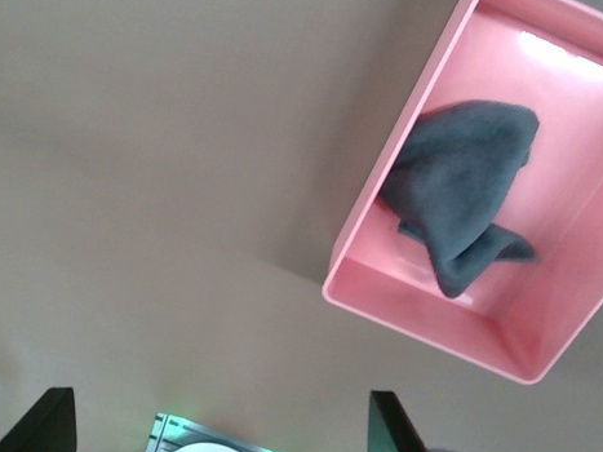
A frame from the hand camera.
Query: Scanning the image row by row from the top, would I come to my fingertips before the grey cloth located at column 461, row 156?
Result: No.
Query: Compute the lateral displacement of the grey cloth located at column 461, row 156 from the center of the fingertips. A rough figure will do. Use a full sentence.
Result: The left/right gap between the gripper fingers and the grey cloth located at column 461, row 156 measures 218 mm to the right.
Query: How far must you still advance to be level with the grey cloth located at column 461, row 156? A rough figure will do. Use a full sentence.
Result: In the gripper's forward direction, the gap from the tips to the grey cloth located at column 461, row 156 measures 351 mm.
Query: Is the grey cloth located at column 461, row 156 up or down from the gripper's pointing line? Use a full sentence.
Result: In the end effector's frame, pointing straight at the grey cloth located at column 461, row 156 requires the gripper to move up.
